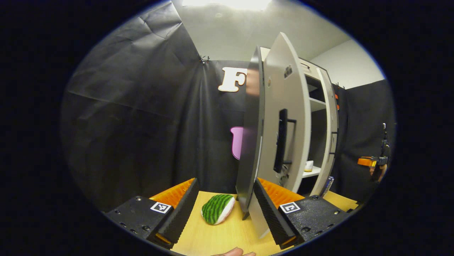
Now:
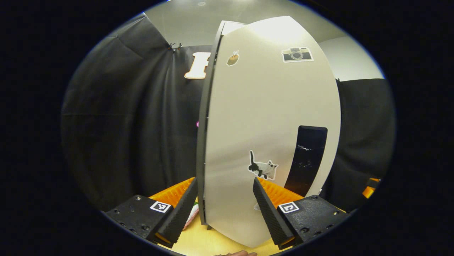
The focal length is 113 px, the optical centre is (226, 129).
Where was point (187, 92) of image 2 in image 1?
[220, 102]
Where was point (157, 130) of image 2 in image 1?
[194, 134]
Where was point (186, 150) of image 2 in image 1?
[219, 153]
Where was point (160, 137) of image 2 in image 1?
[196, 141]
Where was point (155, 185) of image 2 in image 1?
hidden
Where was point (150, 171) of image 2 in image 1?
[184, 171]
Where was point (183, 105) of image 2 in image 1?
[218, 113]
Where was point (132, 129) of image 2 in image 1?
[174, 131]
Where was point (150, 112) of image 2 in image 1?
[189, 118]
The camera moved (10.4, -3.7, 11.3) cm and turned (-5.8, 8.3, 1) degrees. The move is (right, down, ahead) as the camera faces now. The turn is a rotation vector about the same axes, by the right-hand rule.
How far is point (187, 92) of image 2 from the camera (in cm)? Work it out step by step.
Same point in image 1: (220, 102)
Lens distortion: too large to triangulate
Estimated depth ≈ 71.7 cm
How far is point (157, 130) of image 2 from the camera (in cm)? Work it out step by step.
Same point in image 1: (194, 134)
Lens distortion: too large to triangulate
Estimated depth ≈ 63.6 cm
